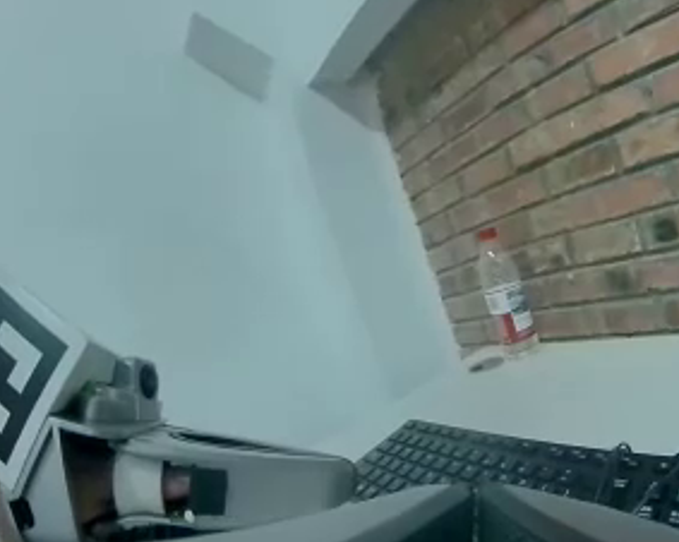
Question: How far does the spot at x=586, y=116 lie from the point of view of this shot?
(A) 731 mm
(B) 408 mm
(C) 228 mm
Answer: B

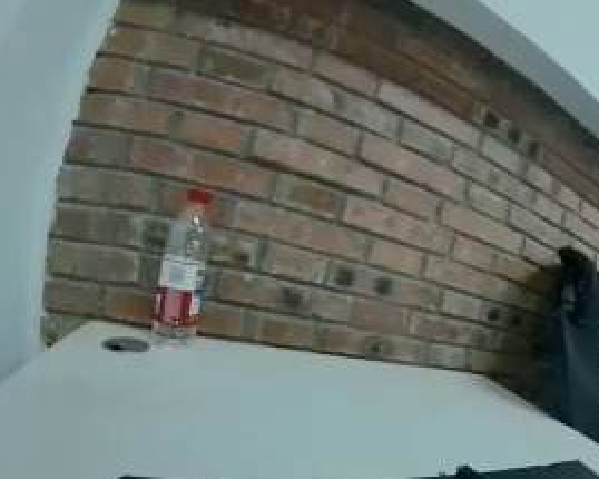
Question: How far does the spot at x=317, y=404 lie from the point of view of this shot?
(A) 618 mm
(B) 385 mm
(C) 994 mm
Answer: B

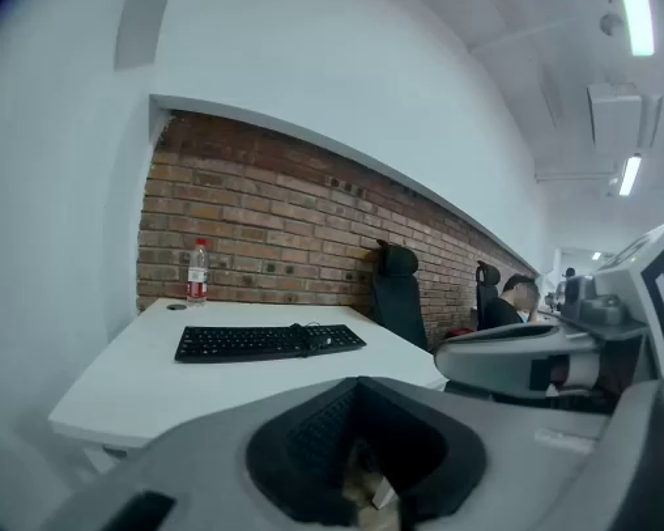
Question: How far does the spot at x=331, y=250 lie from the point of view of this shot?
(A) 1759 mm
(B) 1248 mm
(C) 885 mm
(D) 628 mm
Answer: C

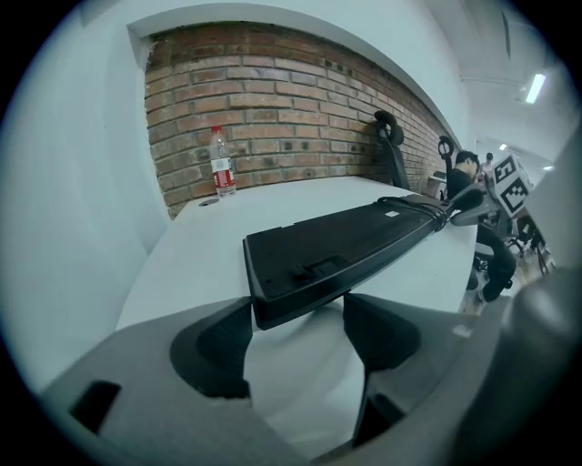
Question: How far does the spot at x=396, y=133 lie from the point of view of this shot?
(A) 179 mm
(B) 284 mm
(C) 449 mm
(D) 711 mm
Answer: C

